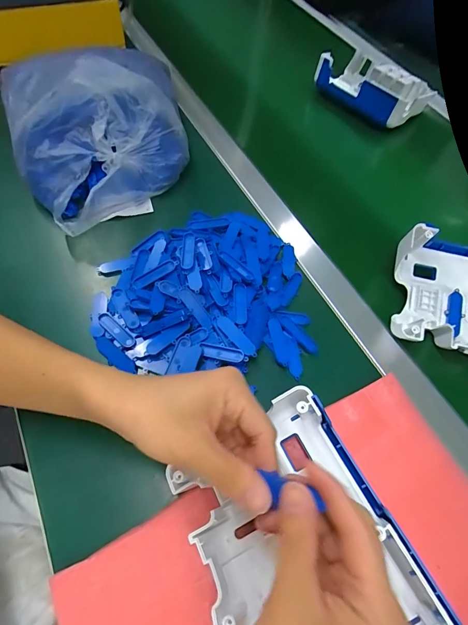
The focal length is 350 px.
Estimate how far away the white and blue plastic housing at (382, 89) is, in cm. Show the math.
Edge pixels: (320, 55), (420, 113)
Physical span ≈ 19.7 cm
Span in pixels = sqrt((420 - 320)^2 + (113 - 55)^2) = 116 px
Depth = focal length * physical span / span in pixels = 350 * 19.7 / 116 = 59.4 cm
